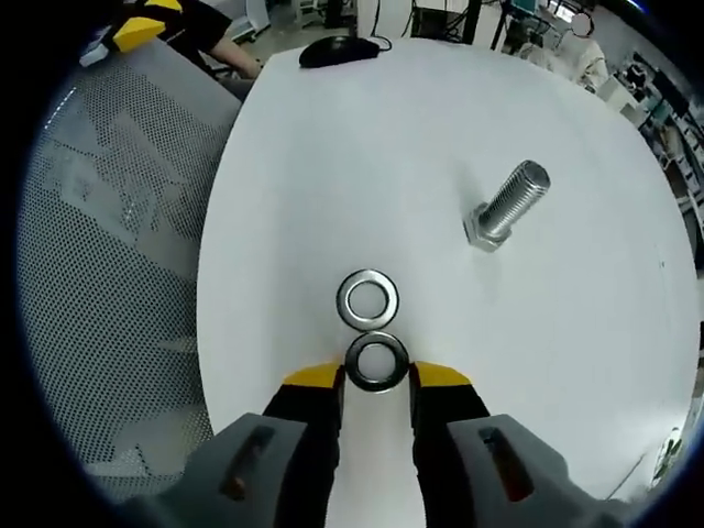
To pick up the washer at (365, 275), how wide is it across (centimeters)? Maybe 3.6 centimeters.
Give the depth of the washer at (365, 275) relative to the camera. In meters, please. I'd estimate 0.140 meters.
